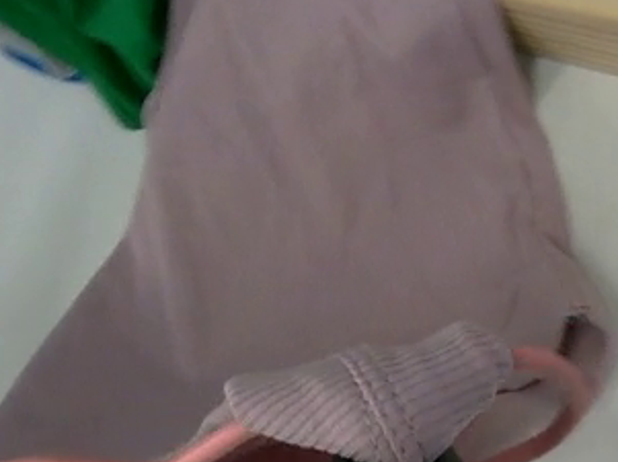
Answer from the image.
Between the point at (473,103) and the point at (152,247), the one more in the foreground is the point at (473,103).
Between the point at (175,294) and the point at (19,327), the one more in the foreground is the point at (175,294).
Between the point at (473,103) and the point at (321,37), the distance is 2.5 in.
